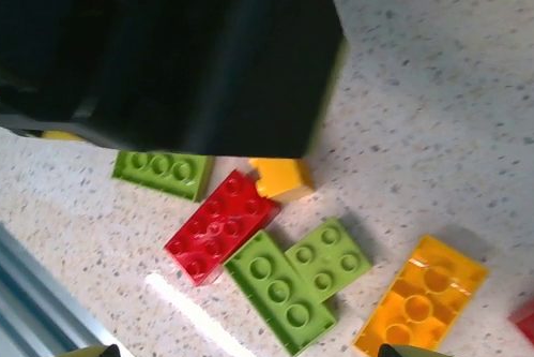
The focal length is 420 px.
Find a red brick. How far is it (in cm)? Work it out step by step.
Position in the image: (219, 225)
Opposite edges: (200, 207), (240, 246)
Size in pixels = sqrt((240 - 200)**2 + (246 - 207)**2) = 56 px
Real size ~ 3.2 cm
Depth = focal length * real size / size in pixels = 420 * 3.2 / 56 = 24.0 cm
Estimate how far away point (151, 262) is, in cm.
27.0
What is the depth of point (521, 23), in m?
0.204
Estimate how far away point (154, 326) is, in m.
0.265
